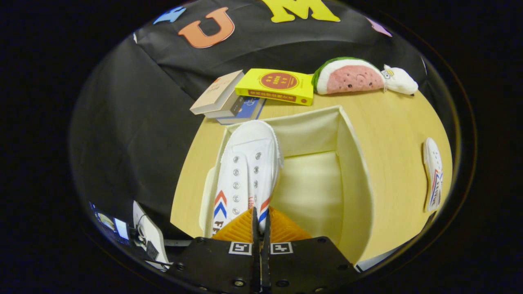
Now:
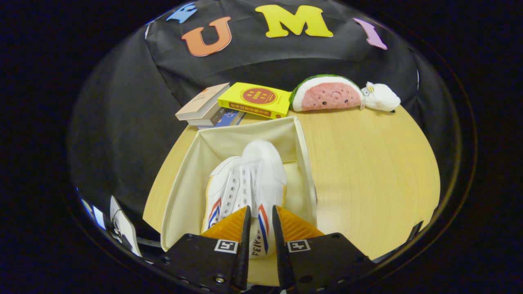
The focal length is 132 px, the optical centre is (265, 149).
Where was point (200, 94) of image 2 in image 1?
[212, 85]
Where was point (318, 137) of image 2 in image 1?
hidden
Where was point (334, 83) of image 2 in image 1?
[357, 65]
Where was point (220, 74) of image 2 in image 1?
[230, 62]
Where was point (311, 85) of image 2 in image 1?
[335, 68]
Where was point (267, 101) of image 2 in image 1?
[289, 86]
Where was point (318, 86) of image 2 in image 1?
[342, 69]
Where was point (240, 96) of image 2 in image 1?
[258, 82]
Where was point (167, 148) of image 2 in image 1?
[186, 144]
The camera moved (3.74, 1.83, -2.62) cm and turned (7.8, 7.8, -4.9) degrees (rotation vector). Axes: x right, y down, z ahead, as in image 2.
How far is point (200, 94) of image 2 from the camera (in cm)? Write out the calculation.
In image 1: (212, 85)
Lens distortion: too large to triangulate
Depth by eye ≈ 53.9 cm
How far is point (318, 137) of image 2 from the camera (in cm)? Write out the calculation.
In image 1: hidden, so can't triangulate
Depth by eye ≈ 37.5 cm
